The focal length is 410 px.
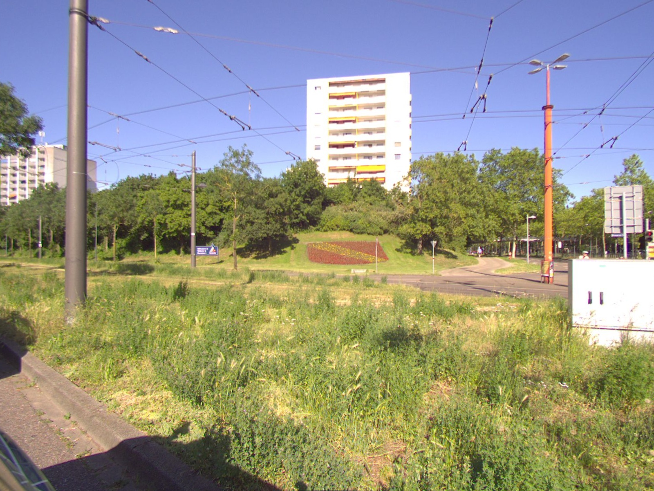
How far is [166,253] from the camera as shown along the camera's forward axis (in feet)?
198

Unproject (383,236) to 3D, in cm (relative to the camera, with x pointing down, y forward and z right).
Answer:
(-118, 5355, 739)

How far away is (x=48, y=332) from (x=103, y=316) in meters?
1.01

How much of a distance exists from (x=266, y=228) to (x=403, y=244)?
17520 millimetres

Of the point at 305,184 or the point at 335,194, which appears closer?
the point at 305,184

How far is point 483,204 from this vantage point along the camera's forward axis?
69.5 m

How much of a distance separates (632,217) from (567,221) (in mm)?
55511

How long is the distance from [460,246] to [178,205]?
39830 mm

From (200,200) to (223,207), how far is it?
322cm

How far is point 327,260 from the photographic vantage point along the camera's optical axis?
44.4 metres

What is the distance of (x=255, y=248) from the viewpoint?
51631mm

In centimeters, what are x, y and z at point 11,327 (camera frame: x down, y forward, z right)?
(131, 674, -519)

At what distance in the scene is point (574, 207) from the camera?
76.9 m

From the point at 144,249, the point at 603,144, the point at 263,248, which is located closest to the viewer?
the point at 603,144

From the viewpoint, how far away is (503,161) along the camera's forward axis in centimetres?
7218

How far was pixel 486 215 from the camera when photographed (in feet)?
236

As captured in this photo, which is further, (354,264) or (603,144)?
(354,264)

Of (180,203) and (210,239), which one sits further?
(210,239)

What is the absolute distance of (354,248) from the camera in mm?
48536

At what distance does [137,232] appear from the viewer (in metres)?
61.2

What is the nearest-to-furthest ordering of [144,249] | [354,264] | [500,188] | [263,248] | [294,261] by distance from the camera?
[354,264]
[294,261]
[263,248]
[144,249]
[500,188]

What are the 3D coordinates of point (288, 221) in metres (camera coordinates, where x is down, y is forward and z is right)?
(-3.16, 54.55, -5.18)

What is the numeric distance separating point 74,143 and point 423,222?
41.9m
